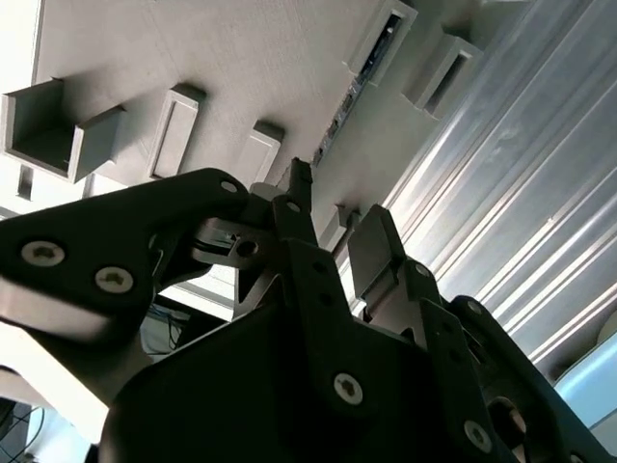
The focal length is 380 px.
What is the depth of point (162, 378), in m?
0.060
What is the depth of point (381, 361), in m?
0.083
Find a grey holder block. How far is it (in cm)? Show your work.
Pixel: (183, 101)
Edge pixels: (158, 127), (189, 139)
Apparent size = √((189 − 158)² + (139 − 127)²) = 33 px
Actual size ≈ 1.7 cm
Depth = focal length × actual size / apparent size = 380 × 1.7 / 33 = 19.6 cm
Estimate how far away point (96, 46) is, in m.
0.198
